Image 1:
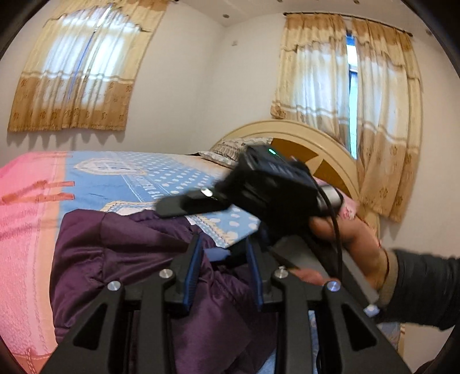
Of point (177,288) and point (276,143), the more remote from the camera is point (276,143).
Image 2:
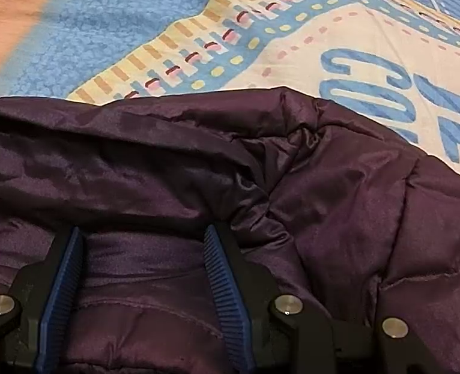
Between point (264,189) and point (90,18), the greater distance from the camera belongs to point (90,18).
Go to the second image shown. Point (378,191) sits 10 centimetres from the camera.
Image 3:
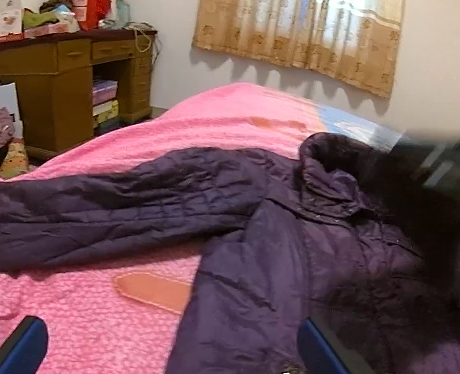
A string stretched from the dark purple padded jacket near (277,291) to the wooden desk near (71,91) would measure 155 centimetres.
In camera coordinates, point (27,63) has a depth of 118 centimetres.
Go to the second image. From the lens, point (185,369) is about 9 centimetres away.
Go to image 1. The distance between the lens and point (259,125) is 152 centimetres.
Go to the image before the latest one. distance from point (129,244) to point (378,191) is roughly 8 centimetres
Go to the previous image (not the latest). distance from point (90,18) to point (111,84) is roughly 5 centimetres
